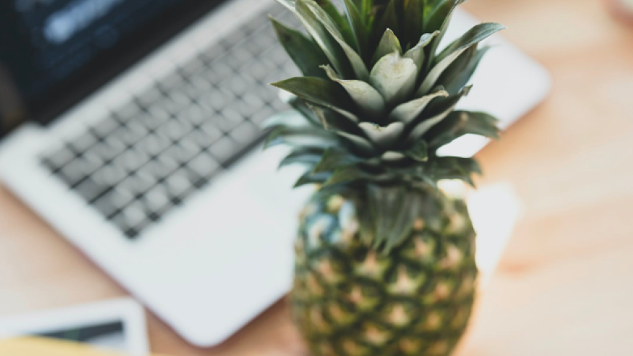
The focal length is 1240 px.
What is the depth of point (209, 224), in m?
0.723
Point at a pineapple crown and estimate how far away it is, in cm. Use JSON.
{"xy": [380, 78], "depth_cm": 56.7}
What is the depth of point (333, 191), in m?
0.612
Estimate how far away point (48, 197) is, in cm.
73.1
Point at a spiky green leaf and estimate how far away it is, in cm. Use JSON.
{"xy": [306, 20], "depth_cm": 55.5}
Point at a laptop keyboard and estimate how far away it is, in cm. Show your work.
Location: (177, 131)
Edge pixels: (85, 199), (296, 26)
Apparent span = sqrt((296 - 85)^2 + (199 - 26)^2) = 273 px
Actual span: about 16.6 cm
Depth = focal length * actual span / apparent span = 1240 * 16.6 / 273 = 75.4 cm
